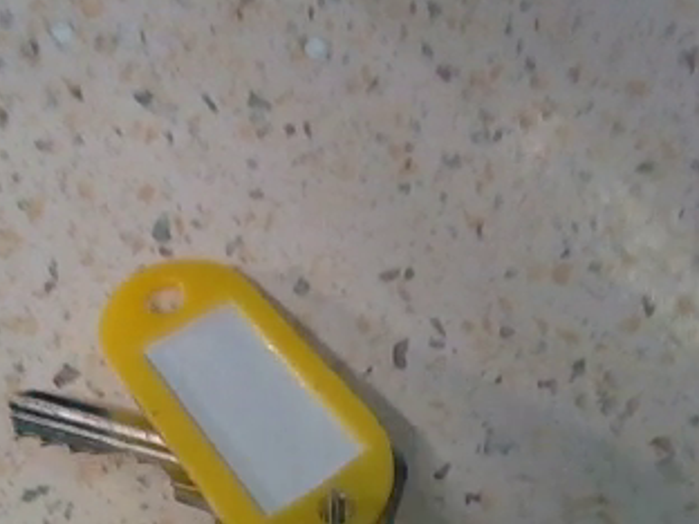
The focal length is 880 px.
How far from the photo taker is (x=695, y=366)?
12.2cm

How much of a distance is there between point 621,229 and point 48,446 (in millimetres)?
86

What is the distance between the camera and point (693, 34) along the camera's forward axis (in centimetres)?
14.4

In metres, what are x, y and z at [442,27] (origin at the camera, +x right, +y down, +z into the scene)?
(0.015, -0.038, 0.143)

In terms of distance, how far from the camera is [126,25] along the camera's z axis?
0.141 m

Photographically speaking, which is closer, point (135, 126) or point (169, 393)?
point (169, 393)

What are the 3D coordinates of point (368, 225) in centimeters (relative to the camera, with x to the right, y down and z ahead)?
(0.3, -0.5, 12.9)

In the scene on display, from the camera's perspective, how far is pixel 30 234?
0.415 feet

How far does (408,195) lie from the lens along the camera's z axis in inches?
5.15

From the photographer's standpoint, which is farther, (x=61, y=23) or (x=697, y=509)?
(x=61, y=23)

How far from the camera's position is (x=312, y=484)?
10.2 cm

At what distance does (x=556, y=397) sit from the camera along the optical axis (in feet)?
0.393

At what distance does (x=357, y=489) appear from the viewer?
103mm

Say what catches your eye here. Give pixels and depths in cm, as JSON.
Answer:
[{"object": "yellow tag", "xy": [245, 393], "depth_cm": 10.8}]

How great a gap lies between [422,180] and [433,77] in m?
0.019

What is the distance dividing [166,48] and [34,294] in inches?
1.77

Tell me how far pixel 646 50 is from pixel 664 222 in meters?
0.031
